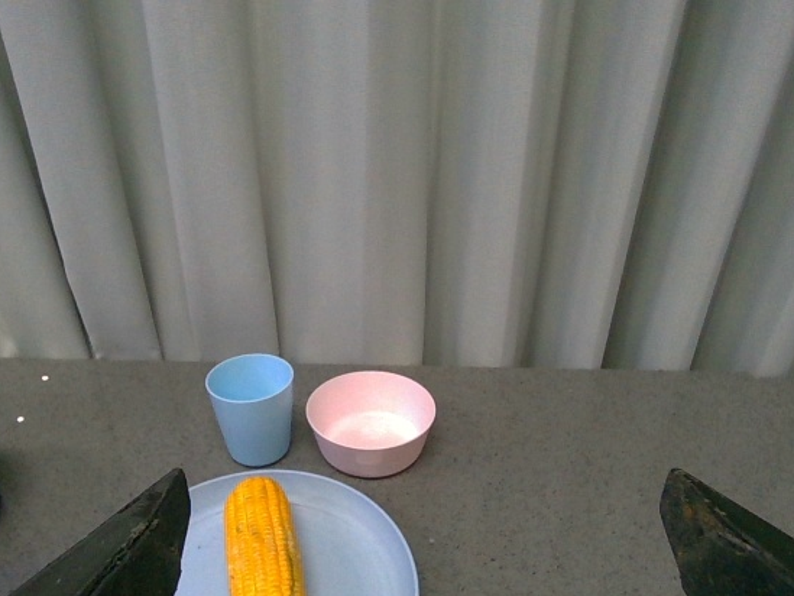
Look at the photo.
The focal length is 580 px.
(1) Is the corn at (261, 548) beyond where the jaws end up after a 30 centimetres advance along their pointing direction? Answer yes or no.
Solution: no
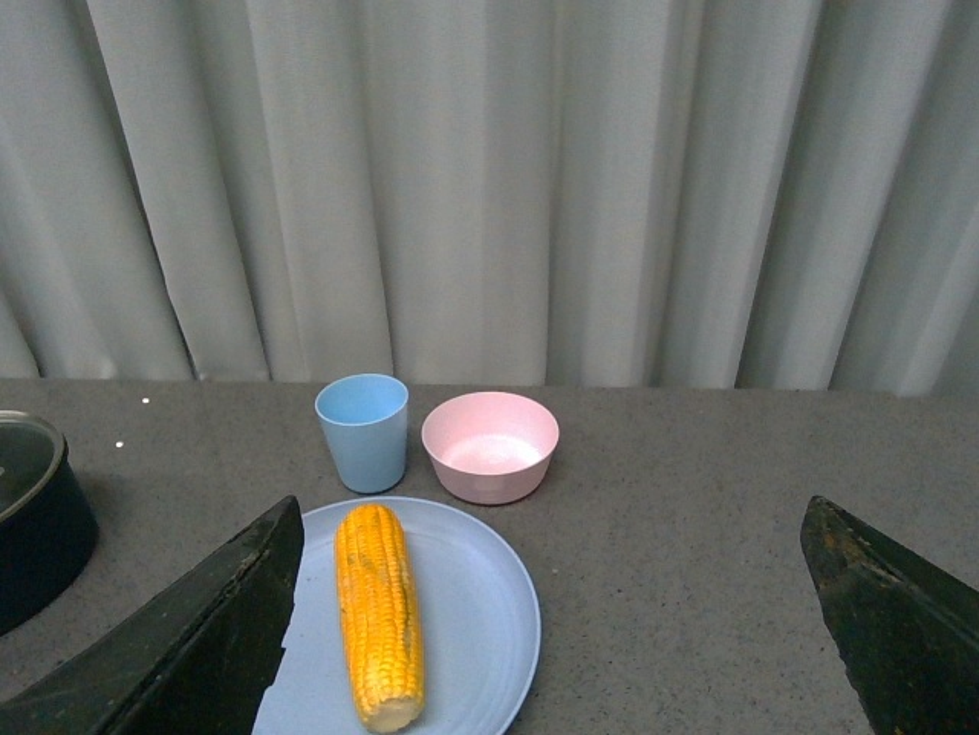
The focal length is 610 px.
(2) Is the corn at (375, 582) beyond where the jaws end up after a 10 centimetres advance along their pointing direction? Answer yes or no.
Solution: yes
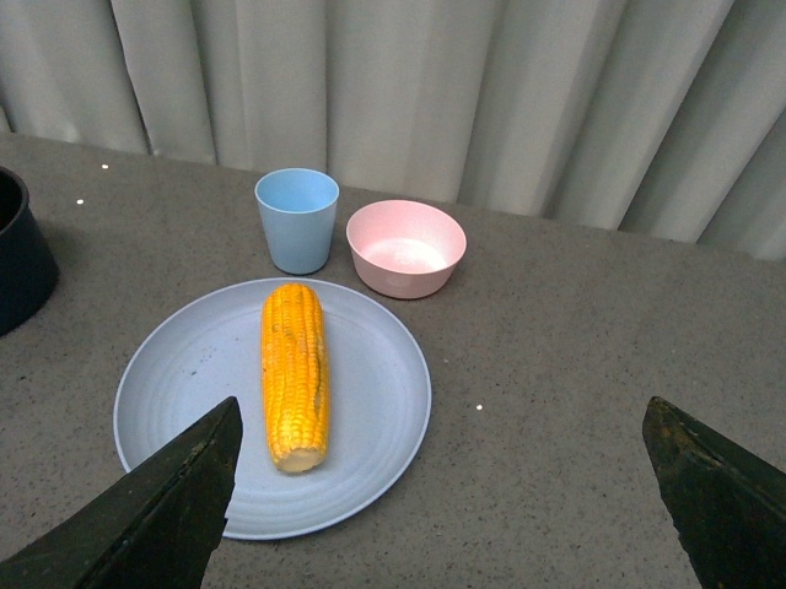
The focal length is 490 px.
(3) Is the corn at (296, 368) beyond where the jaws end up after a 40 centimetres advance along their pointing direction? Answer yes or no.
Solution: no
